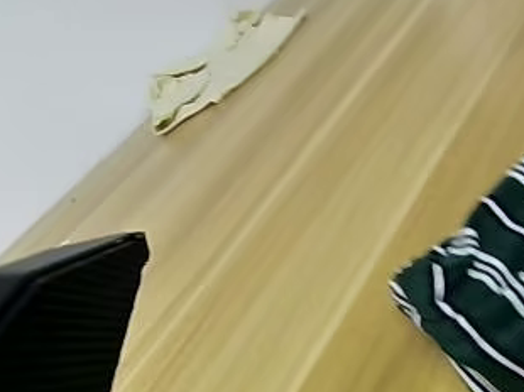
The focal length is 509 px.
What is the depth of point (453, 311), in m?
0.180
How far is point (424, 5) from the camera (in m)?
0.447
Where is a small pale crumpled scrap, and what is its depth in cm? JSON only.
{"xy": [222, 68], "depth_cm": 65.5}
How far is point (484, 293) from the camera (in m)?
0.179
